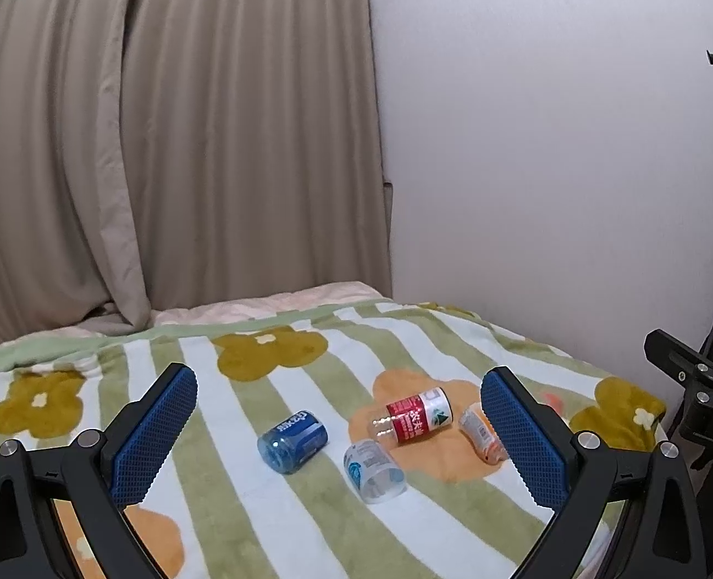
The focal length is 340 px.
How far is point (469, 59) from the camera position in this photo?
713mm

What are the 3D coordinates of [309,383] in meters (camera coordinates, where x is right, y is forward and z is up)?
(-0.084, 0.600, -0.173)

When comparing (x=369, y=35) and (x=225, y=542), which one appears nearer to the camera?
(x=225, y=542)

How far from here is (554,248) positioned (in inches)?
26.78

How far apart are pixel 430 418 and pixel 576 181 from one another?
22.43 inches

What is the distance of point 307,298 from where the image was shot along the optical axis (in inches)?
44.49

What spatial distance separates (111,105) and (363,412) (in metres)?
0.963

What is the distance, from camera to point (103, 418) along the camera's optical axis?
17.53 inches

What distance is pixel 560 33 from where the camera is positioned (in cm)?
47.9

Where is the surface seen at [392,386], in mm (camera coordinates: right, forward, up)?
(66, 594, -175)

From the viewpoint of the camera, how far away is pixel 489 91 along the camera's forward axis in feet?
2.306

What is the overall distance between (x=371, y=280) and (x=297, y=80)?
76.5cm

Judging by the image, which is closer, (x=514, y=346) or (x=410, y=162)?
(x=514, y=346)

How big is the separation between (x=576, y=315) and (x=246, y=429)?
0.721 metres

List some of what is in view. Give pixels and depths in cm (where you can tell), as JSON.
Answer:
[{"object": "striped flower blanket", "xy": [242, 505], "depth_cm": 34.5}, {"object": "white wall", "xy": [532, 152], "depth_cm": 66.3}, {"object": "blue cup", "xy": [292, 438], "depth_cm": 41.5}, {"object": "clear cup", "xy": [372, 471]}, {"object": "red-labelled cup", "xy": [414, 417], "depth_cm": 45.7}, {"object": "orange-labelled cup", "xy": [480, 430], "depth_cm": 41.1}]

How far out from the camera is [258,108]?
943 millimetres

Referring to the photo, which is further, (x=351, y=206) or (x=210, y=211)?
(x=351, y=206)

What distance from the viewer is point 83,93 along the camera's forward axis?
58.3cm
